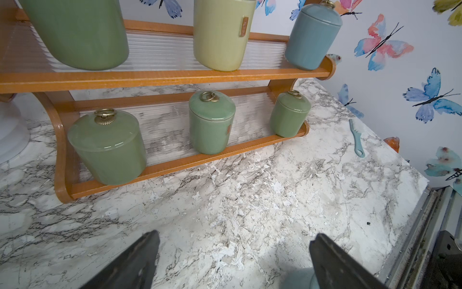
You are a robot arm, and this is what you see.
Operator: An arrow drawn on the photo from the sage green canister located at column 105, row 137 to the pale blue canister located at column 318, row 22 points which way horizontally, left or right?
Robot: right
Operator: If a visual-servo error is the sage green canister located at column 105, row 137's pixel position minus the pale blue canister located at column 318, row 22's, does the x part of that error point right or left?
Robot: left
